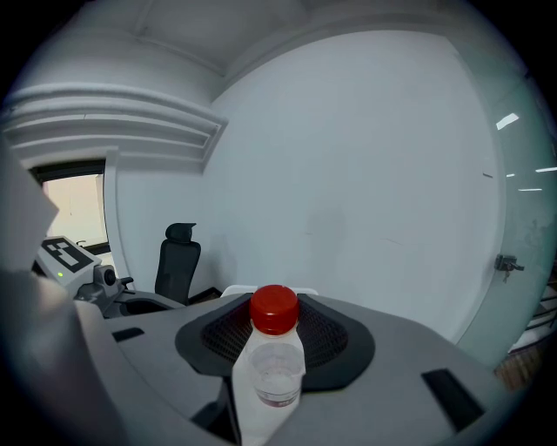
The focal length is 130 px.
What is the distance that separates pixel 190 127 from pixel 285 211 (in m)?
1.20

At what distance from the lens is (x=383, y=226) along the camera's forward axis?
54.8 cm

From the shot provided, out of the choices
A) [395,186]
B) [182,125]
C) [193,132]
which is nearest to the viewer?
[395,186]

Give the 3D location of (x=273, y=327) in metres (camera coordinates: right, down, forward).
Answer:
(-0.003, 0.067, 0.078)

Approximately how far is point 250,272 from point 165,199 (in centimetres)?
109.2

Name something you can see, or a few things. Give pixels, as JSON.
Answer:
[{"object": "bottle", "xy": [271, 377]}]

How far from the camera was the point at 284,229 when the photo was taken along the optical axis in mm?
858

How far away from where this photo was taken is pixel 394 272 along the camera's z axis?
534 millimetres

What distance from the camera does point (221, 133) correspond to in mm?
1057

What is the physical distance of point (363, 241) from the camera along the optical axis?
610mm

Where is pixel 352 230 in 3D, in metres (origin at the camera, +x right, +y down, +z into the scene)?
(0.391, 0.013, 0.633)

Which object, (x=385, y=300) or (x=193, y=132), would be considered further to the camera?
(x=193, y=132)

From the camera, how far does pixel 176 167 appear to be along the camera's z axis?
1.09 metres

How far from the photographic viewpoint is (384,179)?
1.677 feet

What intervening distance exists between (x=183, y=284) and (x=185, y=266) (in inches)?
5.27

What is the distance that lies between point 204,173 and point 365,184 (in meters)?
1.49

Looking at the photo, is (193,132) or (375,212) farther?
(193,132)

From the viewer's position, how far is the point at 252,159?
906 millimetres
